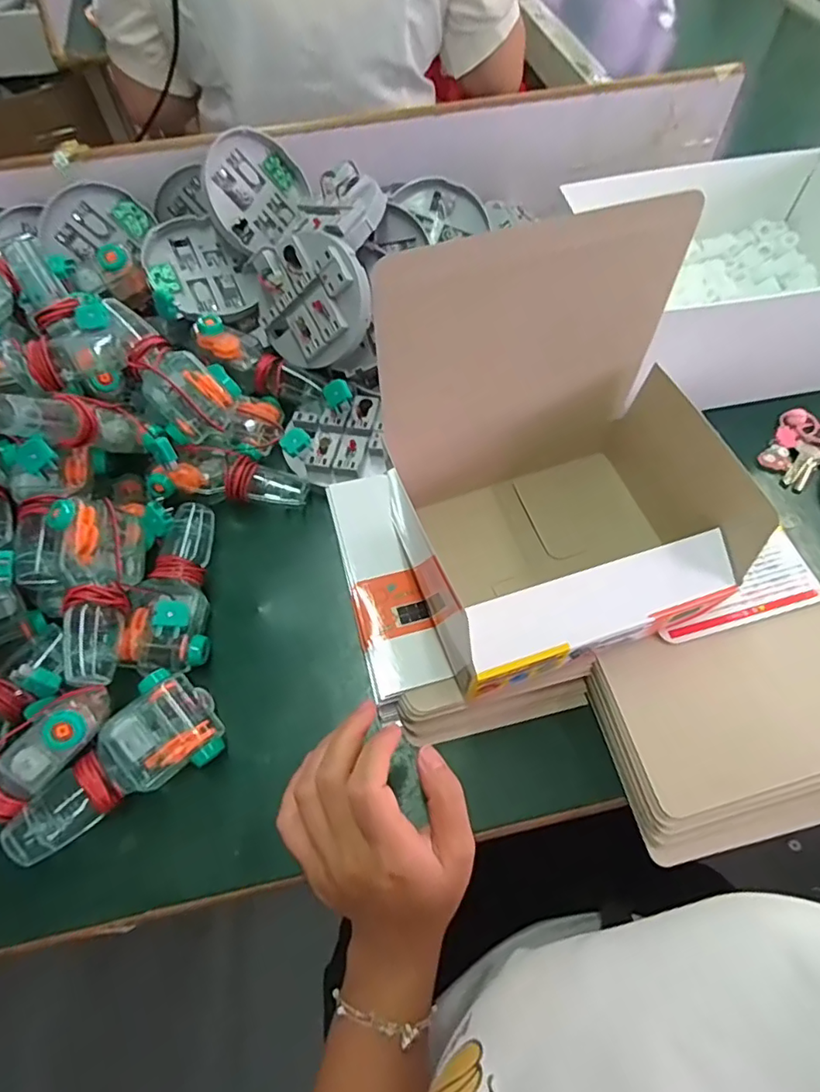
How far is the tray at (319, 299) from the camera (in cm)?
46.5
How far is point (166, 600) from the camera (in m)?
0.39
